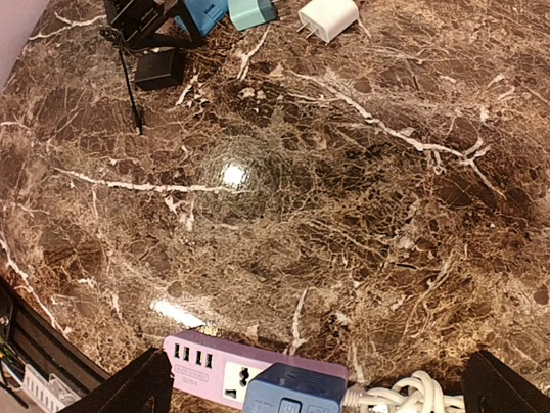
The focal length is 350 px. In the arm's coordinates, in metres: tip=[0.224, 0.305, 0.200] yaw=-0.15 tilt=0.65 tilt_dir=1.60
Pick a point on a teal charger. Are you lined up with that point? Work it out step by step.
Teal charger: pixel (250, 6)
Spot straight below the gripper: (351, 305)
Offset right in the image: about -0.092 m
Offset up in the image: about 0.285 m
Image right, in the arm's axes = (cos(yaw), sin(yaw)) = (cos(-0.15), sin(-0.15)) = (0.989, -0.149)
Image up, in the arm's axes = (-sin(yaw), cos(yaw)) = (0.149, 0.989)
Move = offset right * image right + offset up * image up = -0.092 * (0.989, -0.149) + 0.285 * (0.149, 0.989) = (-0.049, 0.296) m
Target = tip + move = (0.224, 0.305) + (-0.049, 0.296) = (0.175, 0.601) m
Length of the move = sqrt((-0.049)^2 + 0.296^2) = 0.300 m
Lined up (within 0.02 m)? 0.300 >= 0.02, so no
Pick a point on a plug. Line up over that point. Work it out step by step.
Plug: pixel (332, 11)
Spot straight below the gripper: (351, 305)
Offset right in the image: about -0.009 m
Offset up in the image: about 0.264 m
Image right, in the arm's axes = (cos(yaw), sin(yaw)) = (cos(-0.15), sin(-0.15)) = (0.989, -0.149)
Image up, in the arm's axes = (-sin(yaw), cos(yaw)) = (0.149, 0.989)
Move = offset right * image right + offset up * image up = -0.009 * (0.989, -0.149) + 0.264 * (0.149, 0.989) = (0.030, 0.262) m
Target = tip + move = (0.224, 0.305) + (0.030, 0.262) = (0.254, 0.567) m
Length of the move = sqrt(0.030^2 + 0.262^2) = 0.264 m
Lined up to begin with (within 0.02 m)? 0.264 >= 0.02, so no
